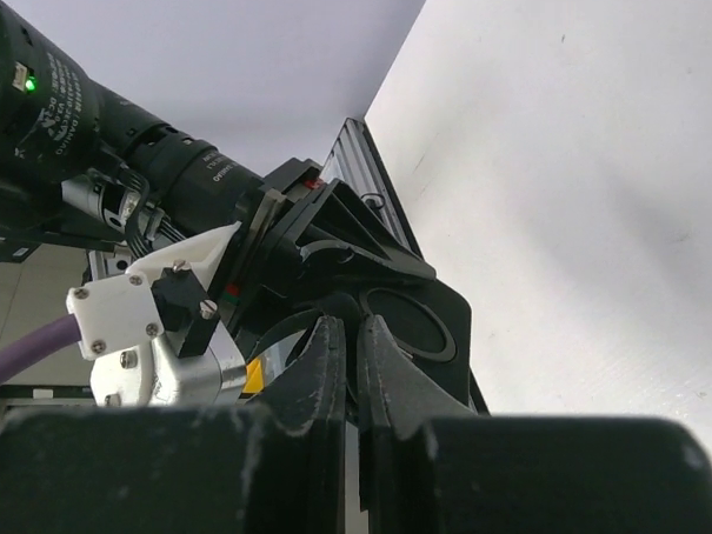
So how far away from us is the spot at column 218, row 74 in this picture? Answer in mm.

roughly 711 mm

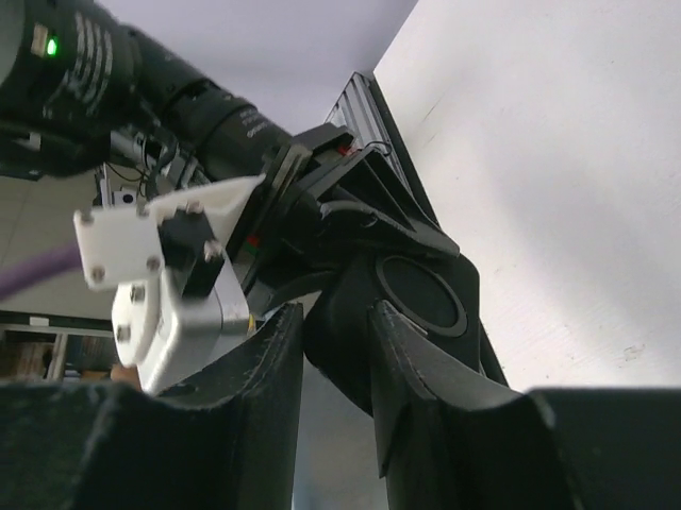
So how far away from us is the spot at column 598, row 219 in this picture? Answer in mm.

roughly 353 mm

